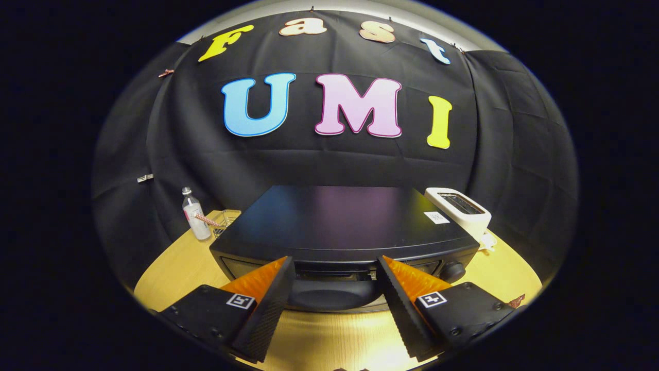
What is the depth value of the white toaster located at (461,208)?
A: 653 mm
B: 452 mm
C: 942 mm
D: 313 mm
D
Compute the depth of the black toaster oven located at (340,226) in camera coordinates.
A: 471 mm
B: 726 mm
C: 305 mm
D: 198 mm
D
Determine whether the point at (335,73) is positioned farther from the camera than the rounded door handle located at (329,298).
A: Yes
B: No
A
Does the point at (229,99) sit beyond the 300 mm mark from the camera?
A: No
B: Yes
B
Camera-to-point at (329,202) range?
A: 161 mm
B: 265 mm
C: 98 mm
D: 436 mm
B
